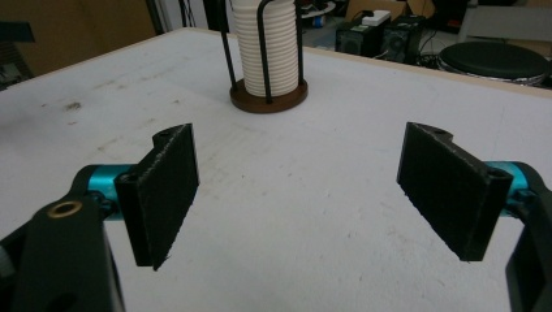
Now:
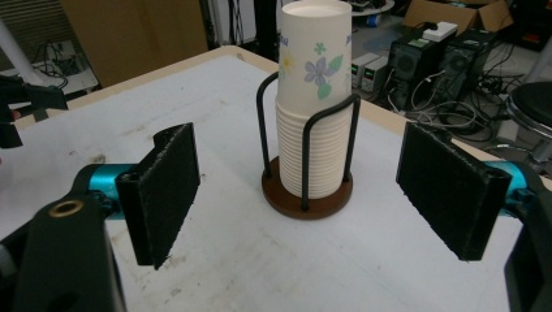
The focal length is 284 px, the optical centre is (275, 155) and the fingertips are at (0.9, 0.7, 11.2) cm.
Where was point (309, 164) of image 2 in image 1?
[267, 57]
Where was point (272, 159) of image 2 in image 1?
[238, 80]
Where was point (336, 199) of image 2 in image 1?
[295, 95]
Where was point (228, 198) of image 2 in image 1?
[202, 110]
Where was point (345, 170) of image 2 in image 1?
[299, 73]
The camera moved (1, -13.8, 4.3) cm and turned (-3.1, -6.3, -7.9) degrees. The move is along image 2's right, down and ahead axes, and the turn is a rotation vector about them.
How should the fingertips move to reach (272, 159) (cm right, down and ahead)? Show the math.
Same point in image 1: (238, 80)
Lens distortion: small
Corrected for the turn = (238, 80) rotated by (3.1, 6.3, 7.9) degrees = (281, 62)
Shift in y = 62 − 159 = -97 px
Pixels from centre = 62 − 155 = -93 px
Depth = (focal length × move down − pixels from centre × move ahead) / shift = (284 × (-13.8) − (-93) × 4.3) / (-97) = (-3919.2 − (-399.9)) / (-97) = -3519.3 / (-97) = 36.3 cm
Right of the camera = (x − centre x) × depth / focal length = (272 − 275) × 36.3 / 284 = -0.4 cm
Down from the camera = (y − centre y) × depth / focal length = (159 − 155) × 36.3 / 284 = 0.5 cm
Offset = (right, down, depth) − fingertips = (-0.4, 0.5, 36.3) − (0.9, 0.7, 11.2) = (-1.3, -0.2, 25.1) cm
Between the fingers? no
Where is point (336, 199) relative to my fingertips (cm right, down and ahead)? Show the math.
Same point in image 1: (295, 95)
Lens distortion: small
Corrected for the turn = (295, 95) rotated by (3.1, 6.3, 7.9) degrees = (337, 83)
Shift in y = 83 − 199 = -116 px
Pixels from centre = 83 − 155 = -72 px
Depth = (focal length × move down − pixels from centre × move ahead) / shift = (284 × (-13.8) − (-72) × 4.3) / (-116) = (-3919.2 − (-309.6)) / (-116) = -3609.6 / (-116) = 31.1 cm
Right of the camera = (x − centre x) × depth / focal length = (336 − 275) × 31.1 / 284 = 6.7 cm
Down from the camera = (y − centre y) × depth / focal length = (199 − 155) × 31.1 / 284 = 4.8 cm
Offset = (right, down, depth) − fingertips = (6.7, 4.8, 31.1) − (0.9, 0.7, 11.2) = (5.8, 4.1, 19.9) cm
Between the fingers? no
